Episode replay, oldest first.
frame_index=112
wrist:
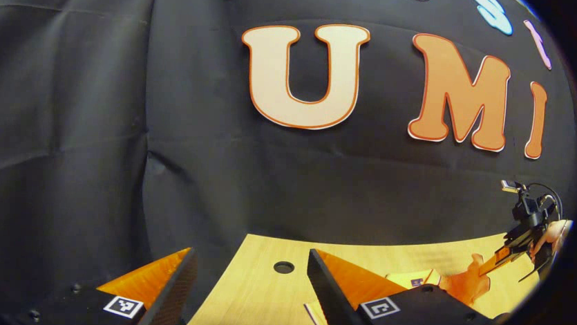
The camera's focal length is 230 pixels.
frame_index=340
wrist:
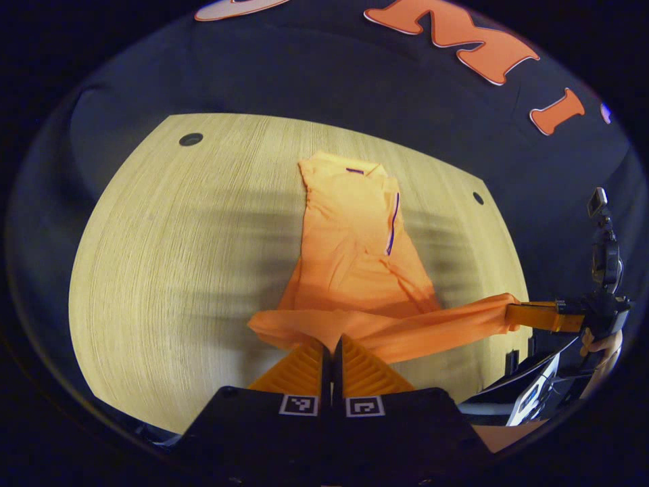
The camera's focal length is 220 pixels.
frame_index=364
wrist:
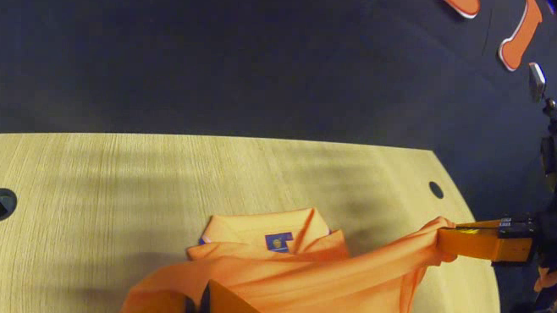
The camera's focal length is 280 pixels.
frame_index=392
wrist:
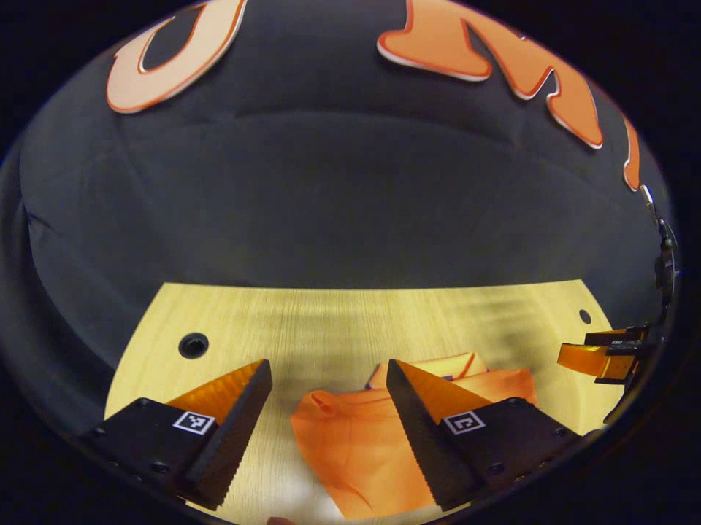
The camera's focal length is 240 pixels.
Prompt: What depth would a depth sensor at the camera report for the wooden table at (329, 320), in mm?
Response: 347

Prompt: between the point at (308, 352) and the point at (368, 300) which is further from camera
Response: point at (368, 300)

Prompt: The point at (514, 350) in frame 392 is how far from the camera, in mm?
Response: 275

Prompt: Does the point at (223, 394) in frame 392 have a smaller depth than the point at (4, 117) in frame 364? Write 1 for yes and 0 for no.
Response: 1

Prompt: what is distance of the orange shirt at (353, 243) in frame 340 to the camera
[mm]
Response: 338

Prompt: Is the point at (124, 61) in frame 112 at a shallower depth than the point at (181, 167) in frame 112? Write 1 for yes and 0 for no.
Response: 1

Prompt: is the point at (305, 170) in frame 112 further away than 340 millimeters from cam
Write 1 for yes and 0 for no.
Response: 1

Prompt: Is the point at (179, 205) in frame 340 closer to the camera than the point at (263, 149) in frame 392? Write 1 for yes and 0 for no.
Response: 0

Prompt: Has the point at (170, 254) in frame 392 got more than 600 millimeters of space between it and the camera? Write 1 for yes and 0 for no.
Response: 0

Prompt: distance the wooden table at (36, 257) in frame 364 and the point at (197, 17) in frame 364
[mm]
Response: 376

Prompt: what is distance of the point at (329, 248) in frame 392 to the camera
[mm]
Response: 325

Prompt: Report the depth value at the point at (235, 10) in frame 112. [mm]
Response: 515

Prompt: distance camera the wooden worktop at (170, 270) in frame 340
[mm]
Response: 254

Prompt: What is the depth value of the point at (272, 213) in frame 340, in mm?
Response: 351

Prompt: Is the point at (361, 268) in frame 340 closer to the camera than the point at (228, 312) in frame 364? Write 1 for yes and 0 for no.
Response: 0

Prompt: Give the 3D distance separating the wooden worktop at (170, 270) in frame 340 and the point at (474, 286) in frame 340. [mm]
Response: 544

